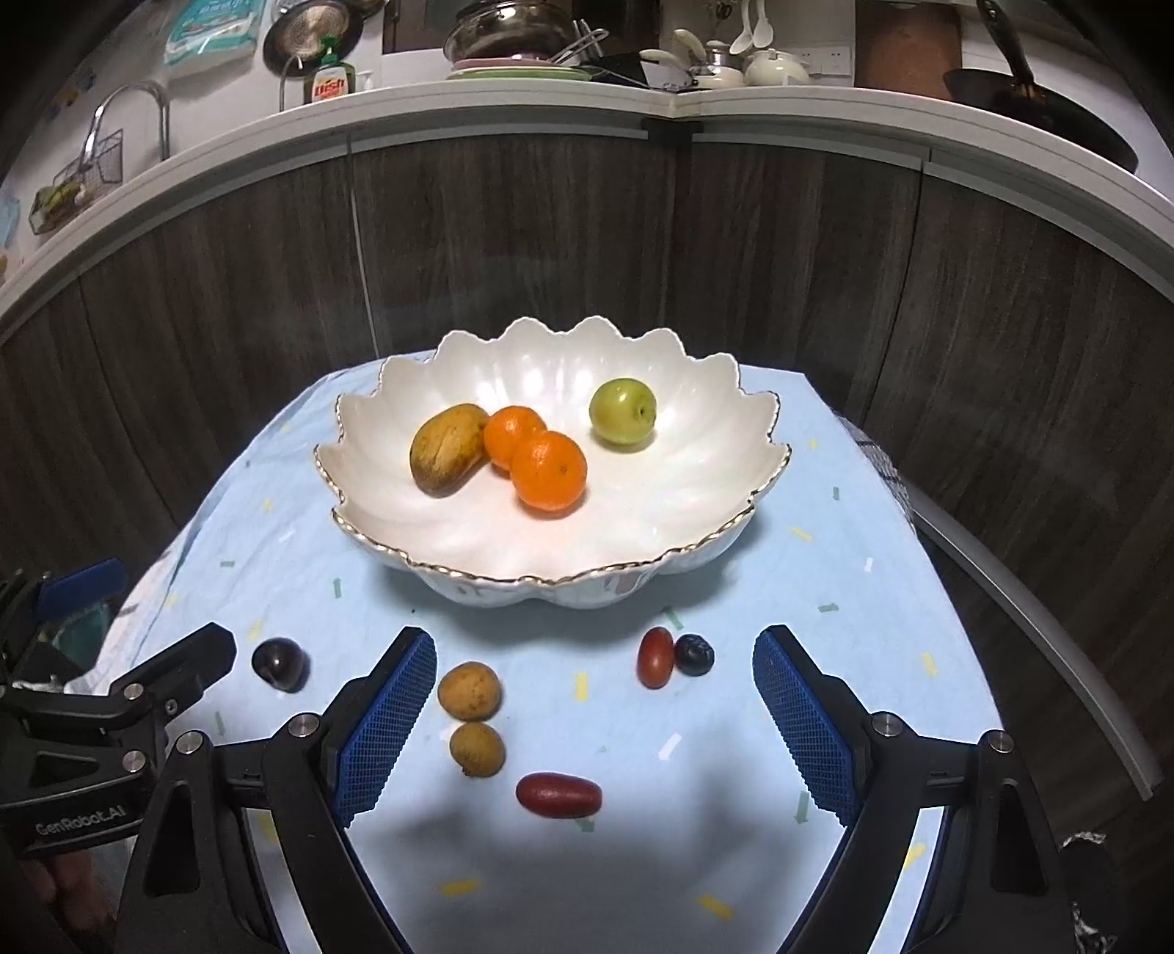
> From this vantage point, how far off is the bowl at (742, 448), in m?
It's roughly 0.274 m from the lens.
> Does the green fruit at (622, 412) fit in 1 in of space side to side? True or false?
False.
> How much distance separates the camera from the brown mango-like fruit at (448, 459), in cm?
Approximately 28.0 cm.
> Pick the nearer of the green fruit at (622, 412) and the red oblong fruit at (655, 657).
The red oblong fruit, by the look of it.
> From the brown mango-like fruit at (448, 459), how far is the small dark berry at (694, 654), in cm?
Around 19.0 cm.
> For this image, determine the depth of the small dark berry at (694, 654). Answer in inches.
It's about 7.7 in away.
